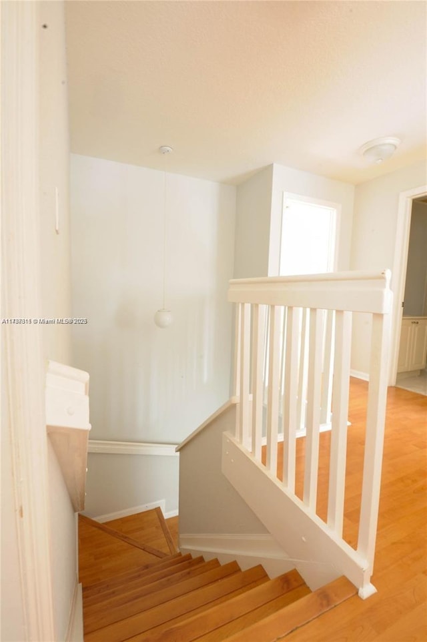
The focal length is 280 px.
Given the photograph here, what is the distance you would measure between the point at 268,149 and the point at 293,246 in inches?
38.7

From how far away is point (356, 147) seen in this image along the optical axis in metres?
2.33

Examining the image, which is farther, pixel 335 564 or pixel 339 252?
pixel 339 252

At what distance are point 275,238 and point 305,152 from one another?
75cm

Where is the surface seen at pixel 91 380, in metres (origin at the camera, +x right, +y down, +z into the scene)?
(-1.27, 0.62, 2.88)

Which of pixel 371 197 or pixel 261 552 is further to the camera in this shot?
pixel 371 197

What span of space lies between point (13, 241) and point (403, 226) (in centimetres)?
342

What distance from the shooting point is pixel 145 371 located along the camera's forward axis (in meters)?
3.09

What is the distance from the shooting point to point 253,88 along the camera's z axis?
1.69 meters

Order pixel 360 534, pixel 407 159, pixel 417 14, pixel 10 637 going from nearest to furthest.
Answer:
pixel 10 637 < pixel 360 534 < pixel 417 14 < pixel 407 159

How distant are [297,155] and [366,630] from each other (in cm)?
293

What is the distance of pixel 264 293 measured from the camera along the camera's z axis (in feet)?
4.54

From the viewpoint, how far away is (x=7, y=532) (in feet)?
1.56

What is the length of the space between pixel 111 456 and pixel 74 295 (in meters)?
1.75

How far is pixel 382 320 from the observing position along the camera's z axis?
85 centimetres

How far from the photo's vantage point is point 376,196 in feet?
9.84

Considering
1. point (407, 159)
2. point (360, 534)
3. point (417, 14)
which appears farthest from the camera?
point (407, 159)

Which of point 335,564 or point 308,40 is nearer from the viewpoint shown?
point 335,564

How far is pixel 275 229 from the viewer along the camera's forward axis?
2664 millimetres

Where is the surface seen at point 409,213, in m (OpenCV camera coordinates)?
(2.02, -1.11, 2.85)

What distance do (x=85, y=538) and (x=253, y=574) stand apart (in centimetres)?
199

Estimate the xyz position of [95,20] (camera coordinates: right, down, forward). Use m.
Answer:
(-0.56, -1.41, 1.30)

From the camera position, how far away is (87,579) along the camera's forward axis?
2.17 metres
